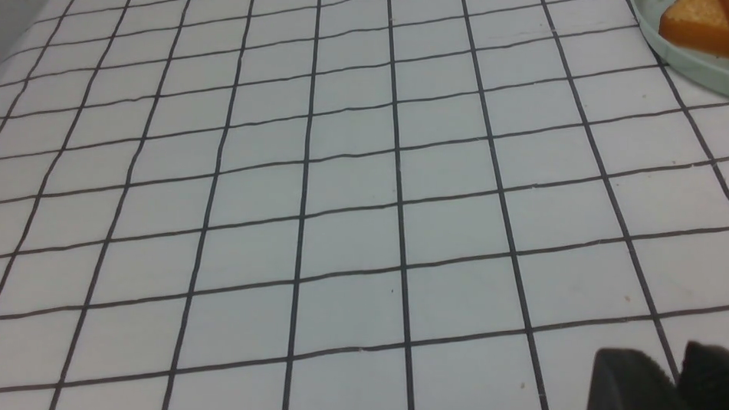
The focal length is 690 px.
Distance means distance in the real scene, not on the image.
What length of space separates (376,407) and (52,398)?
0.425 feet

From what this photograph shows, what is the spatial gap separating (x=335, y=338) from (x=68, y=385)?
10.7 centimetres

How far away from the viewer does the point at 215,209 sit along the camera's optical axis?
337 millimetres

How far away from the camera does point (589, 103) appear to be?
34.7cm

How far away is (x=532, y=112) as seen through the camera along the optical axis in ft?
1.147

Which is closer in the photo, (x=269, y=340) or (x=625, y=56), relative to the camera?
(x=269, y=340)

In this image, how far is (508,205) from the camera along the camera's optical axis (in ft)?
1.010

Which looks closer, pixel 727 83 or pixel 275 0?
pixel 727 83

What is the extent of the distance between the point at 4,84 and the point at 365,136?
0.252 meters

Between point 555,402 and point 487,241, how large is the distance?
79mm

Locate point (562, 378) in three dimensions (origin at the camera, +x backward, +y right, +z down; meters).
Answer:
(-0.244, 0.071, 0.062)

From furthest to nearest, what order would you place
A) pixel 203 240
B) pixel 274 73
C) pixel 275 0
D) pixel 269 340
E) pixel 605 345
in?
pixel 275 0
pixel 274 73
pixel 203 240
pixel 269 340
pixel 605 345

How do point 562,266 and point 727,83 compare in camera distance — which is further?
point 727,83

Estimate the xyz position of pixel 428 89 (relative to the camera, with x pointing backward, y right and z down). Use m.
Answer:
(-0.379, 0.035, -0.063)

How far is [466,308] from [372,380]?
4.7 centimetres

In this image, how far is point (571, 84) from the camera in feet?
1.183

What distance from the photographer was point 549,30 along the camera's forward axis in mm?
399

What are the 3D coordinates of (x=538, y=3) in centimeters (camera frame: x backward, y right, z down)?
(-42.0, 10.5, -12.2)

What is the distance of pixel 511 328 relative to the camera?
262mm

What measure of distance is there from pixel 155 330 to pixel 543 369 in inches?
6.21

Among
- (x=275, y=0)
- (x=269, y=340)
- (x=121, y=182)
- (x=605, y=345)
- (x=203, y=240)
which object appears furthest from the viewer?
(x=275, y=0)

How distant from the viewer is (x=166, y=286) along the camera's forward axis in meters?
0.307

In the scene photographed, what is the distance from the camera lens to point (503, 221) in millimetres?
301
